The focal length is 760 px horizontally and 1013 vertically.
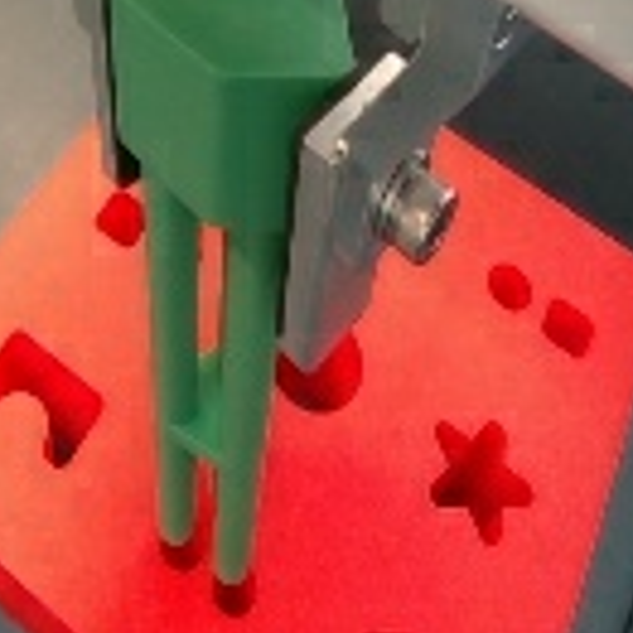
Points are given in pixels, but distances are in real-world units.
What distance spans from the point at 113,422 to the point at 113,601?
4.9 cm

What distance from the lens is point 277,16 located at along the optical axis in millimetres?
121

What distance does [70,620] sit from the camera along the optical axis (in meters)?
0.224

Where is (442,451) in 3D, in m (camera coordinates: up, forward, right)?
(-0.039, 0.293, 0.046)

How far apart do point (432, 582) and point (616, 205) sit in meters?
0.208

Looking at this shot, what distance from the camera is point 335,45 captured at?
0.389 feet

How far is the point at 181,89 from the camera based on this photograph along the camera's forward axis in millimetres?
118

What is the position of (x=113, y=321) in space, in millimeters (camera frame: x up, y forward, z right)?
(-1, 274, -76)

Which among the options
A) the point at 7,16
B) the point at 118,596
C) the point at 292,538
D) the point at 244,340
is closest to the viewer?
the point at 244,340

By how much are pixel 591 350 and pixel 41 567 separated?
21.9 centimetres

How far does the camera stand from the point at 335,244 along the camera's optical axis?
0.392ft

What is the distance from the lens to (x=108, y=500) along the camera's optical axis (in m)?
0.244

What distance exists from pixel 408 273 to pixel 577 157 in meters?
0.132

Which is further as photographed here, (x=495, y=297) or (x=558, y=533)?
(x=495, y=297)

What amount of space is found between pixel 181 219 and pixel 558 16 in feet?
0.283

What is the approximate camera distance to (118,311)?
277 millimetres

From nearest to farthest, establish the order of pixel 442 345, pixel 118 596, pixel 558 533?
pixel 118 596, pixel 558 533, pixel 442 345

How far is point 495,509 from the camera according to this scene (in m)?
0.294

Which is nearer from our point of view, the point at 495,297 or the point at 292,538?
the point at 292,538

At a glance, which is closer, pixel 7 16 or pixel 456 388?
pixel 456 388

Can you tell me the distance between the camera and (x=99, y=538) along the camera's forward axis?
0.778 ft

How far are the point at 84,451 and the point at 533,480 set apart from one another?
0.160 metres

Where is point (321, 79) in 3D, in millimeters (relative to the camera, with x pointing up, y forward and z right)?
(26, 115, 0)
